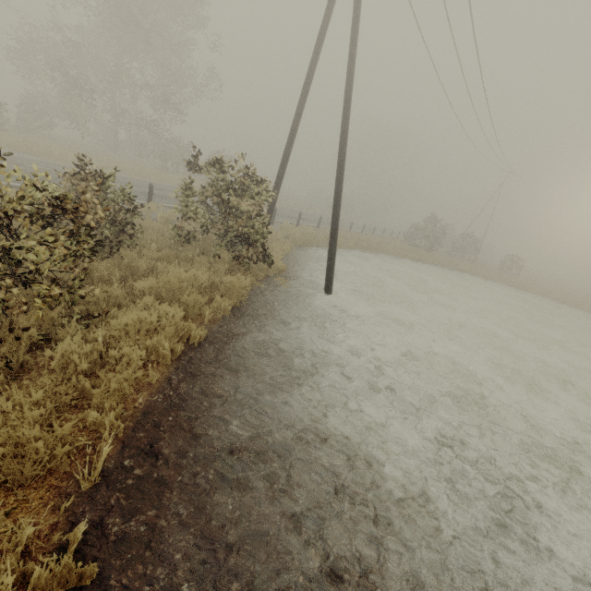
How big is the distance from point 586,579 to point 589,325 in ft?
79.9

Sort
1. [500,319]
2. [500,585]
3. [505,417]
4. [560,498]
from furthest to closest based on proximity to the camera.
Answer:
1. [500,319]
2. [505,417]
3. [560,498]
4. [500,585]

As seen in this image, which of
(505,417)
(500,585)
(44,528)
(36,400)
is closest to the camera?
(44,528)

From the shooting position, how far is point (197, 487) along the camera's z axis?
297 centimetres

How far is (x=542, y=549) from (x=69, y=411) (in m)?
5.79

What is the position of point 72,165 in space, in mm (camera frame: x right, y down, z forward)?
(-12205, -7100, 16172)

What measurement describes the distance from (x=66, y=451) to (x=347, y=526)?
2796 mm

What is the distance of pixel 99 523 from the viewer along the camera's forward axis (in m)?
2.46

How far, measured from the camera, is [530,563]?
3.37 m

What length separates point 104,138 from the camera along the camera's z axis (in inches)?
1242

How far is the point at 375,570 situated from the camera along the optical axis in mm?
2793

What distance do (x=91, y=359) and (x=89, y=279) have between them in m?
2.18

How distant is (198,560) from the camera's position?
244 centimetres

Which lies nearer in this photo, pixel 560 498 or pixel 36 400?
pixel 36 400

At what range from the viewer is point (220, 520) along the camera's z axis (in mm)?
2762

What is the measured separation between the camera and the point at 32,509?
2406mm

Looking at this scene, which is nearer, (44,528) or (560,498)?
(44,528)

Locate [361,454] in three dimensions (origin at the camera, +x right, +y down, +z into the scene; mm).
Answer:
(903, 2179, 4043)

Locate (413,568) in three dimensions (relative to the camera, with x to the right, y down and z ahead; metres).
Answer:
(1.16, 2.69, 2.92)

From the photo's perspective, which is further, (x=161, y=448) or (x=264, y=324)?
(x=264, y=324)

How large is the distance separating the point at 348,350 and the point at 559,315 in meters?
22.5
